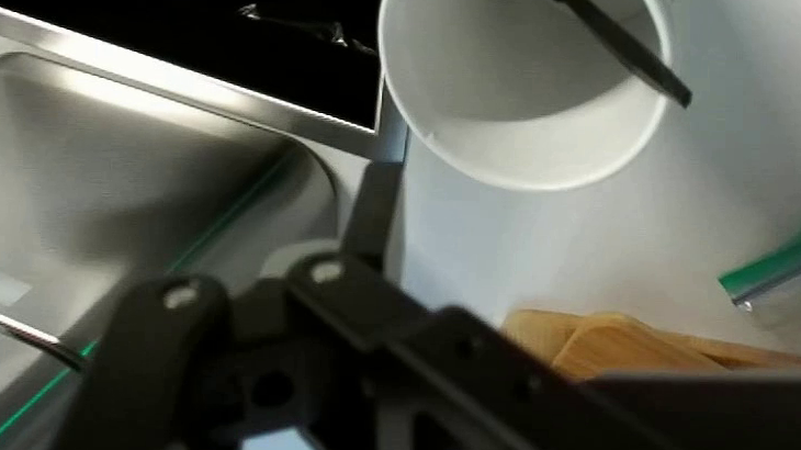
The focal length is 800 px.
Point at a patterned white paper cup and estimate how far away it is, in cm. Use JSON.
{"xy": [457, 49], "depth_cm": 27.7}
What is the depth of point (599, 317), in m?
0.402
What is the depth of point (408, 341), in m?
0.092
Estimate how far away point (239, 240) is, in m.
0.388
